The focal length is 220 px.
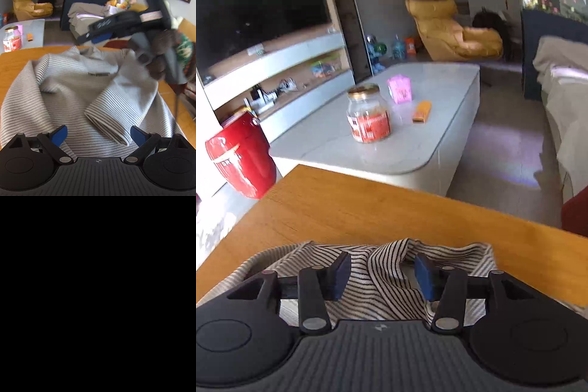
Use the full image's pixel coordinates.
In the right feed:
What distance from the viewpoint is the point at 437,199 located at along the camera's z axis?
0.254 m

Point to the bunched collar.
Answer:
(387,266)

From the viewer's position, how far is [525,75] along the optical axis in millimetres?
1529

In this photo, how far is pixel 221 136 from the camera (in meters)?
0.637

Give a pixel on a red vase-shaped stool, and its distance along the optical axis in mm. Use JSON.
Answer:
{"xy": [240, 157], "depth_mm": 708}

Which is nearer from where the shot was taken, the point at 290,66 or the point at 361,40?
the point at 290,66

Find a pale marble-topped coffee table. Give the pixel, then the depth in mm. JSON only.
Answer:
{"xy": [324, 142], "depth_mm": 662}

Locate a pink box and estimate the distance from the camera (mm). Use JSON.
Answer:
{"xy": [400, 89], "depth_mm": 737}

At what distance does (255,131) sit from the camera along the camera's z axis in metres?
0.729

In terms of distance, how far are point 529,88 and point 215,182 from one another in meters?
2.816

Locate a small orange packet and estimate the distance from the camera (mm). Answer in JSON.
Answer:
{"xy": [422, 112], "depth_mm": 682}

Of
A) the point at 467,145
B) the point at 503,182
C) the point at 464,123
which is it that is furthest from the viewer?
the point at 467,145

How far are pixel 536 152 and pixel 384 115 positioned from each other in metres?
1.012

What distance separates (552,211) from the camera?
807mm

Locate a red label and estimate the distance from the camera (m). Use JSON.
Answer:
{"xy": [374, 128], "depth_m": 0.567}

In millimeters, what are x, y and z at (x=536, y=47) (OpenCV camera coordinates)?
(1220, -1249, 1274)

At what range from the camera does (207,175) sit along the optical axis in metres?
1.334

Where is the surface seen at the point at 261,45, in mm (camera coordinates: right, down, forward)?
(-1156, -1393, 1442)

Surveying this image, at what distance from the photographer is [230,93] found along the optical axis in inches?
52.35

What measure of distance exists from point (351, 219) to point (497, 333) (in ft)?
0.729

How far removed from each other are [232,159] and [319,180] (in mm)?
635

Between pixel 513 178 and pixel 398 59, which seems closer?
pixel 513 178

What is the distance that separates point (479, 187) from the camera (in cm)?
98.9
